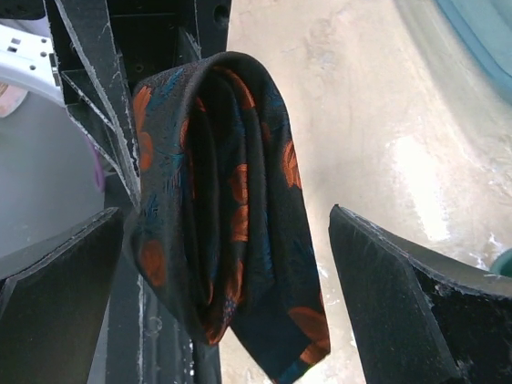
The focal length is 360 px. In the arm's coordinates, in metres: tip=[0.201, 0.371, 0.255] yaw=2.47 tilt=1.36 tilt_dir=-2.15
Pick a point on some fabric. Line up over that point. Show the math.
Fabric: pixel (219, 240)
Spot straight below the gripper: (224, 213)
Offset right in the image ~ 0.006 m
Offset up in the image ~ -0.016 m
Image right, in the arm's axes = (cos(yaw), sin(yaw)) = (cos(2.47), sin(2.47)) = (-0.783, 0.622)
Image up, in the arm's axes = (-sin(yaw), cos(yaw)) = (-0.622, -0.783)
Move = offset right * image right + offset up * image up = 0.006 * (-0.783, 0.622) + (-0.016) * (-0.622, -0.783) = (0.005, 0.016) m
Target = tip + move = (0.201, 0.371) + (0.005, 0.016) = (0.206, 0.387) m
Distance to move = sqrt(0.005**2 + 0.016**2) = 0.017 m
Lined up before moving (within 0.02 m)? 0.017 < 0.02, so yes
